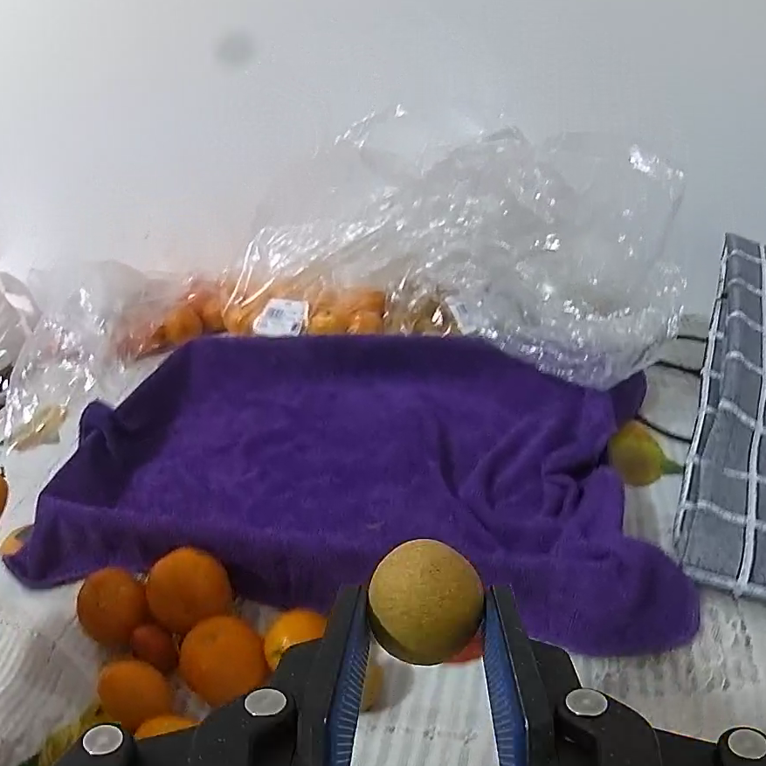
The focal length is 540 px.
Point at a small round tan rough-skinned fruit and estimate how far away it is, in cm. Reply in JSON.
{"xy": [426, 601], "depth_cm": 10.7}
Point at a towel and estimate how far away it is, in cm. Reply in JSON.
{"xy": [346, 464], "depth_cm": 33.0}
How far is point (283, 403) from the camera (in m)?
0.394
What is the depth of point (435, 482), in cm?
30.6
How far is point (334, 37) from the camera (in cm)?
40.1
